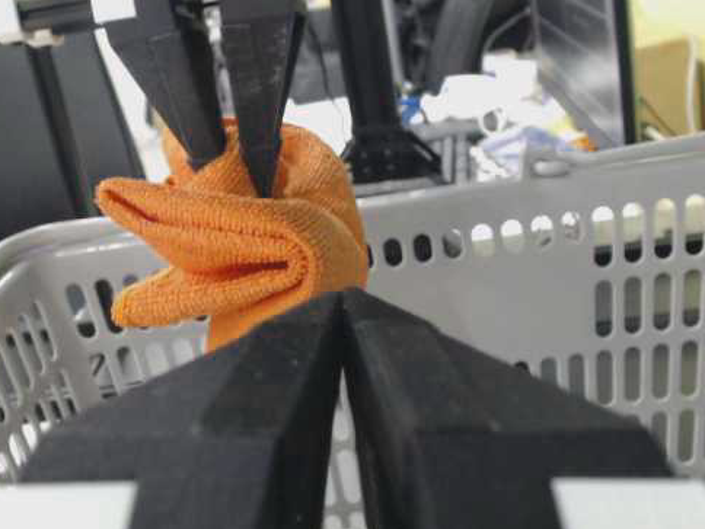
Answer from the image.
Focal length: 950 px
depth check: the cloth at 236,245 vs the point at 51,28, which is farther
the point at 51,28
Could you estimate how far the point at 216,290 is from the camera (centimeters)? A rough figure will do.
25 cm
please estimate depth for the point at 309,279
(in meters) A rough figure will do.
0.24 m
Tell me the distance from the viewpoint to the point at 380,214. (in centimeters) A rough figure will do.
39 cm
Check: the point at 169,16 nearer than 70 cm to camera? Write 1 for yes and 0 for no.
1
